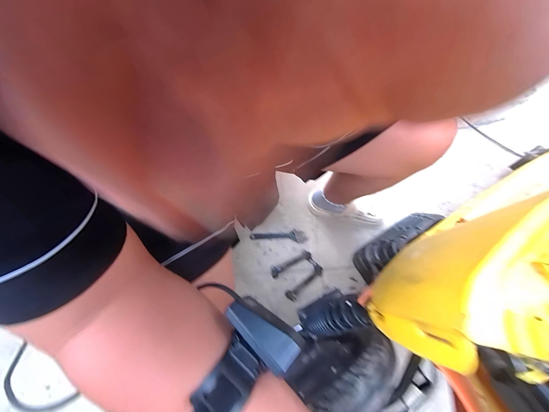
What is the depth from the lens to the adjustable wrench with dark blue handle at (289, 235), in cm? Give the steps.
Edges: (251, 233), (307, 237)
True span across the view ≈ 20.2 cm
Span in pixels = √((307 − 251)² + (237 − 233)²) = 56 px
Focal length ≈ 240 px
Depth = focal length × true span / span in pixels = 240 × 20.2 / 56 = 86.6 cm
